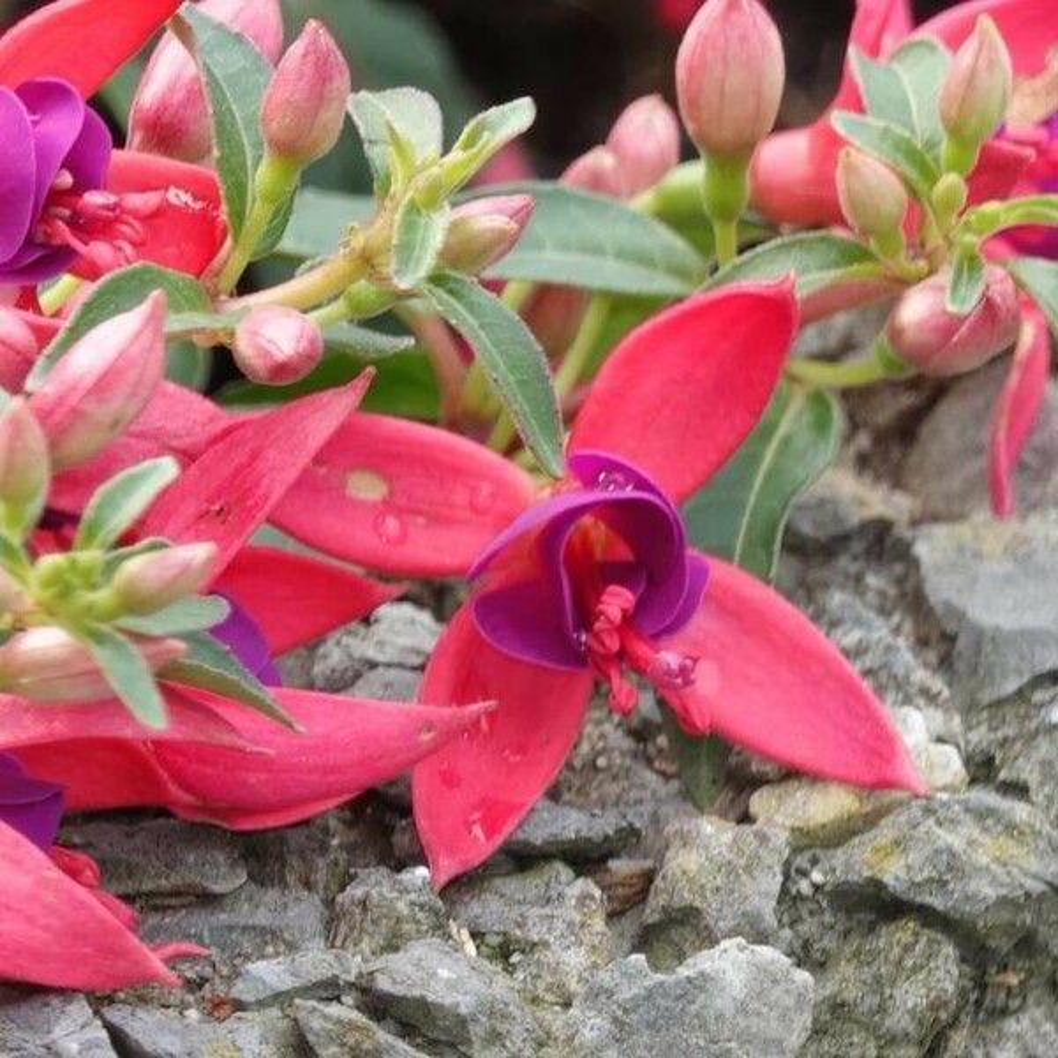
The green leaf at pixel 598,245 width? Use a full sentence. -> The width of the green leaf at pixel 598,245 is 0.009 meters.
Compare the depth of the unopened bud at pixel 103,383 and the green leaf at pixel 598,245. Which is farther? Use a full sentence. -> For the unopened bud at pixel 103,383 versus the green leaf at pixel 598,245, the deeper object is the green leaf.
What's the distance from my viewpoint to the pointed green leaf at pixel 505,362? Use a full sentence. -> The pointed green leaf at pixel 505,362 lies at roughly 0.273 meters from the camera.
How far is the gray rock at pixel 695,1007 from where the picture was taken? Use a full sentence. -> The estimated depth of the gray rock at pixel 695,1007 from the camera is 0.260 meters.
